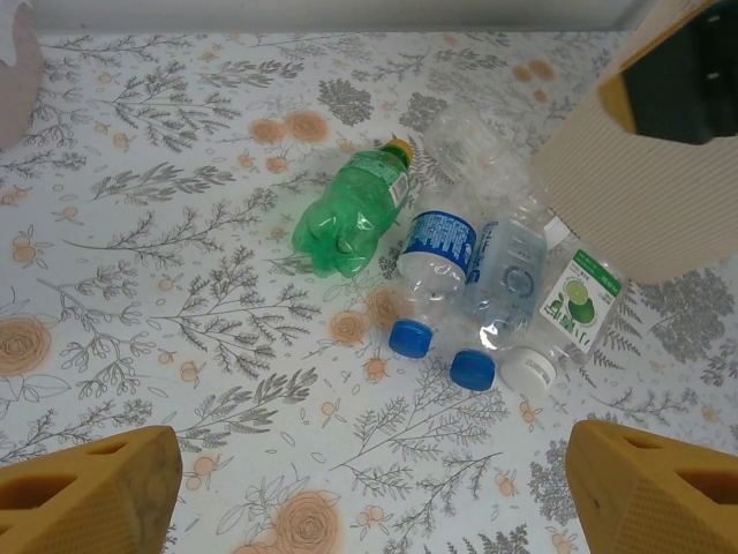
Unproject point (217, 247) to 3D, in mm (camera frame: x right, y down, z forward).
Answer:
(-115, -23, 356)

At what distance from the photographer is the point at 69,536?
0.062m

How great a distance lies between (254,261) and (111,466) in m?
0.295

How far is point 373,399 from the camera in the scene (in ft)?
1.123

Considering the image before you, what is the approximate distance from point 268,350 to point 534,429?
0.742ft

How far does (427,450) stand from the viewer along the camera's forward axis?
33.8cm

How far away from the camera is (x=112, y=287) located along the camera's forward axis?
1.049 ft

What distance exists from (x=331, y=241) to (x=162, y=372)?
0.479 feet

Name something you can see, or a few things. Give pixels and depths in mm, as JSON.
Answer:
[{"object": "beige bin", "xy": [629, 186], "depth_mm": 400}]

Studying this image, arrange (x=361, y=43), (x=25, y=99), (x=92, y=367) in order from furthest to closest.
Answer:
(x=361, y=43) → (x=25, y=99) → (x=92, y=367)

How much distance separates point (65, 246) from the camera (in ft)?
1.057

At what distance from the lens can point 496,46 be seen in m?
0.592

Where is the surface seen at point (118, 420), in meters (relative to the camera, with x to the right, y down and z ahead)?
(-0.157, 0.091, 0.287)

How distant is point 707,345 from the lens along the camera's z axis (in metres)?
0.475

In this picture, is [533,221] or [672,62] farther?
[533,221]

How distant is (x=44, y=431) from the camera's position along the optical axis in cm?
27.3

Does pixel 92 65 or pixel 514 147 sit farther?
pixel 514 147

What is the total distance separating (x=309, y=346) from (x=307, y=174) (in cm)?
16.0
